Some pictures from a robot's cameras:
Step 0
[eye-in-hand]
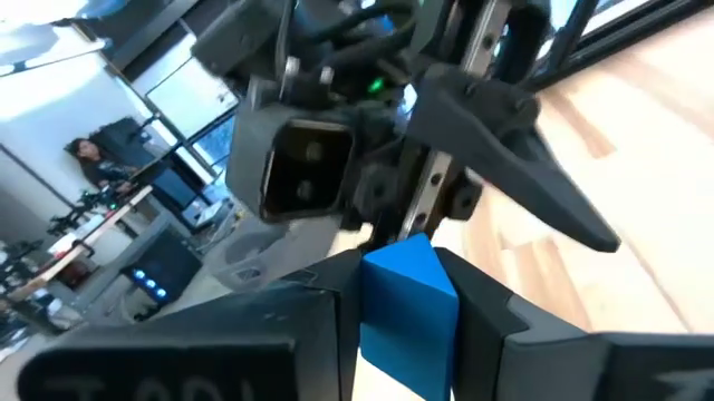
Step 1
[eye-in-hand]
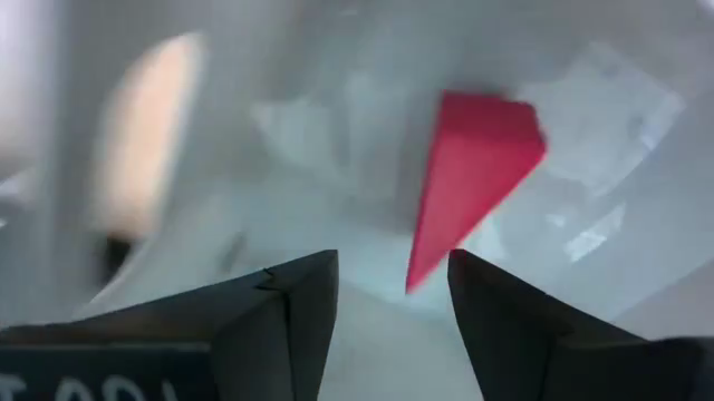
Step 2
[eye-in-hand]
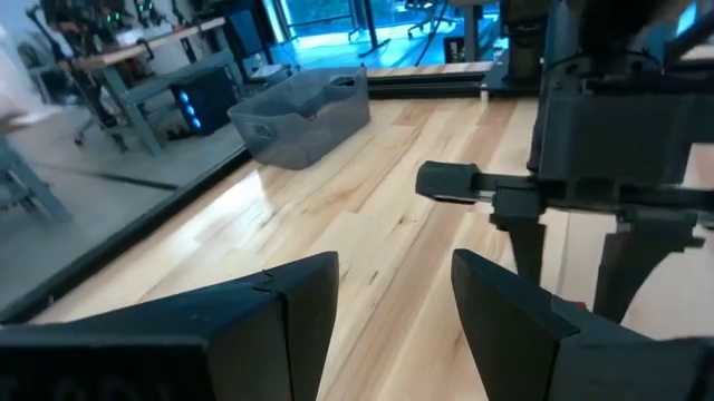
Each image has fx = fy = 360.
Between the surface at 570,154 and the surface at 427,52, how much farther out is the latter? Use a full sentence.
With the surface at 570,154 set to zero depth, the surface at 427,52 sits at 359 cm.
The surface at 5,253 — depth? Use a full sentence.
The camera's distance to the surface at 5,253 comes out to 234 cm.
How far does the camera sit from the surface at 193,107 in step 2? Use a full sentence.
The surface at 193,107 in step 2 lies at roughly 325 cm from the camera.
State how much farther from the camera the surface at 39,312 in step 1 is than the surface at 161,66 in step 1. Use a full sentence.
The camera's distance to the surface at 39,312 in step 1 is greater than its distance to the surface at 161,66 in step 1 by 5 cm.
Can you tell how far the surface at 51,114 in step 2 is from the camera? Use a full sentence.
The photo places the surface at 51,114 in step 2 at a depth of 385 cm.
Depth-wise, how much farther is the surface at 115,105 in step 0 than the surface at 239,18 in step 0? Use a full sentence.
Along the viewing axis, the surface at 115,105 in step 0 lies beyond the surface at 239,18 in step 0 by 423 cm.
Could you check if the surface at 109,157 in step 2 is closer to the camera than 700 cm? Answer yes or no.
yes
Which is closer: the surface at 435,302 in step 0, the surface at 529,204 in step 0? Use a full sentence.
Looking at the surface at 435,302 in step 0 and the surface at 529,204 in step 0, what sits nearer the lens is the surface at 435,302 in step 0.
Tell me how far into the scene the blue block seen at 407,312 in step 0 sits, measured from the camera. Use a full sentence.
The photo places the blue block seen at 407,312 in step 0 at a depth of 9 cm.
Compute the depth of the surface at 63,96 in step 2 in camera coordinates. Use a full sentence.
The estimated depth of the surface at 63,96 in step 2 from the camera is 360 cm.
